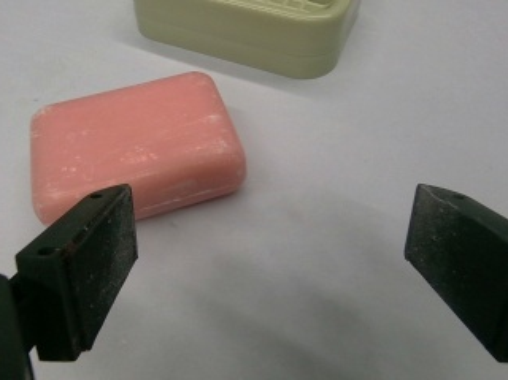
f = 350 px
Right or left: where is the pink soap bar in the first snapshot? left
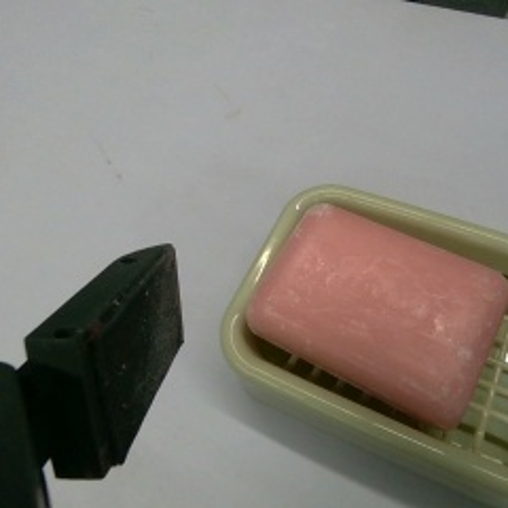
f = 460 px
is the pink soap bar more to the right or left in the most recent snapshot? right
